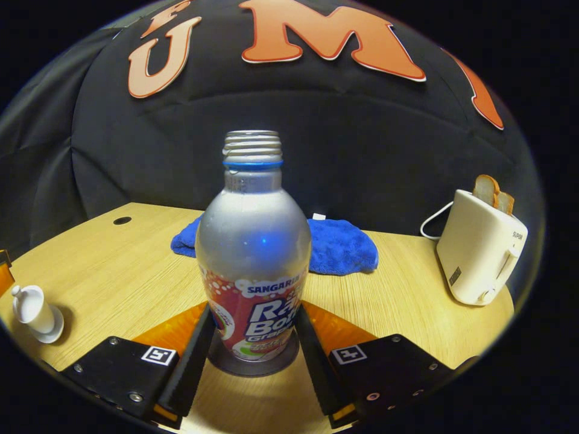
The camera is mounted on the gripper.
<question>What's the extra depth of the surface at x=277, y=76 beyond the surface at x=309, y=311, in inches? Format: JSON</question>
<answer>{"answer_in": 5.0}</answer>
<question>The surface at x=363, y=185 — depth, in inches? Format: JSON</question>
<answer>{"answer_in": 13.4}</answer>
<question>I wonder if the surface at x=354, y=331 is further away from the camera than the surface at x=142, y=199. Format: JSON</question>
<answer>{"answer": false}</answer>
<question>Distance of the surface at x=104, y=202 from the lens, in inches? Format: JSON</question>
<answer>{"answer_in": 18.8}</answer>
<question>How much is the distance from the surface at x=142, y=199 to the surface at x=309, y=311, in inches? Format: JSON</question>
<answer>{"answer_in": 23.7}</answer>
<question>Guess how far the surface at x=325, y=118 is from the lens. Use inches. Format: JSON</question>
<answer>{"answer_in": 11.2}</answer>
